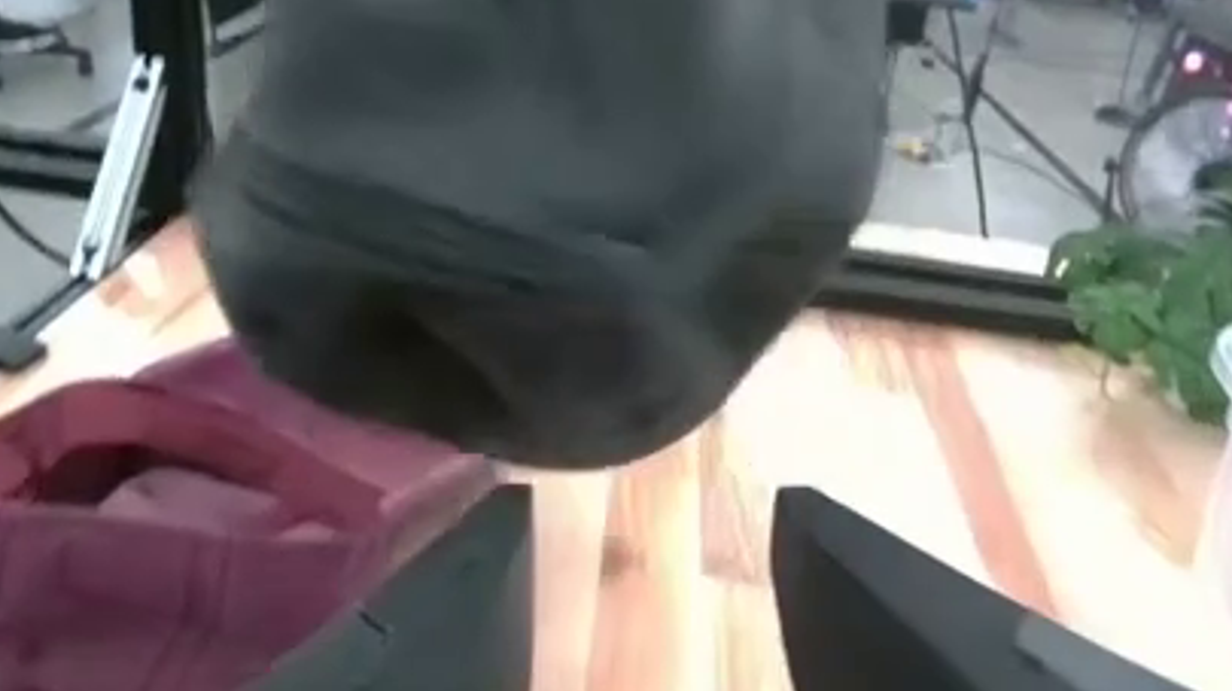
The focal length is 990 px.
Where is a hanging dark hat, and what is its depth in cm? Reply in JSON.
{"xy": [552, 132], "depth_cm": 14.2}
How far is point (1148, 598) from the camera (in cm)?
44.5
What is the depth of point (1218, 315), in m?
0.535
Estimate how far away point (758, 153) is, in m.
0.146
